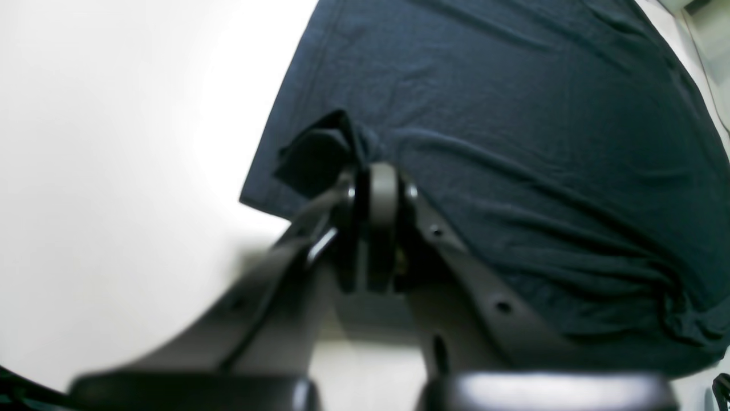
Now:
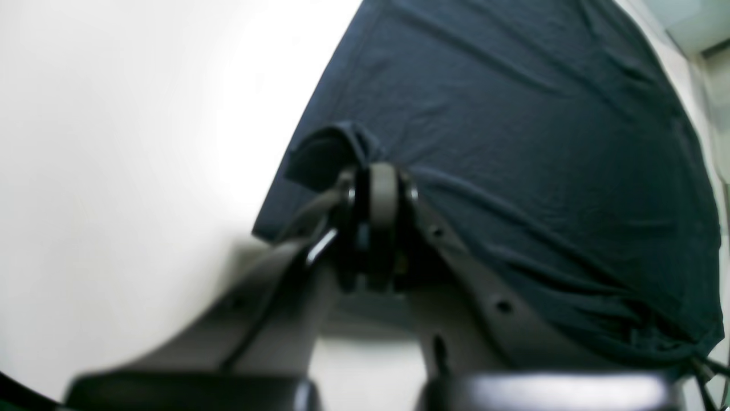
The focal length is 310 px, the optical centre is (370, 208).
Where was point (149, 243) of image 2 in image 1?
[128, 220]
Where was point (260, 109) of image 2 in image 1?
[237, 79]
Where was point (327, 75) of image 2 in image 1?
[304, 43]
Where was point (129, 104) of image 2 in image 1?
[98, 82]
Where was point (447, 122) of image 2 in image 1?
[436, 83]
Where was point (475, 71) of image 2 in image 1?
[459, 32]
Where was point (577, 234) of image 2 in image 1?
[588, 188]
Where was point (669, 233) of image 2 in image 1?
[684, 183]
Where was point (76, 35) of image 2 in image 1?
[40, 19]
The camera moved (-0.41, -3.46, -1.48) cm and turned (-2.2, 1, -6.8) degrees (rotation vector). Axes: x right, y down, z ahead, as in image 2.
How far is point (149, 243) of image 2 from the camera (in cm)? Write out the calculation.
Same point in image 1: (128, 220)
Lens distortion: small
Without the rotation = (128, 220) rotated by (2.2, -1, 6.8) degrees = (120, 179)
Shift in y = 179 - 243 = -64 px
Pixels from centre = 179 - 208 = -29 px
Depth = (focal length * move down - pixels from centre * move ahead) / shift = (310 * (-3.46) - (-29) * (-1.48)) / (-64) = (-1072.6 - 42.92) / (-64) = -1115.52 / (-64) = 17.4 cm
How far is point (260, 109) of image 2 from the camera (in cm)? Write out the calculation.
Same point in image 1: (237, 79)
Lens distortion: small
Without the rotation = (237, 79) rotated by (2.2, -1, 6.8) degrees = (245, 48)
Shift in y = 48 - 109 = -61 px
Pixels from centre = 48 - 208 = -160 px
Depth = (focal length * move down - pixels from centre * move ahead) / shift = (310 * (-3.46) - (-160) * (-1.48)) / (-61) = (-1072.6 - 236.8) / (-61) = -1309.4 / (-61) = 21.5 cm
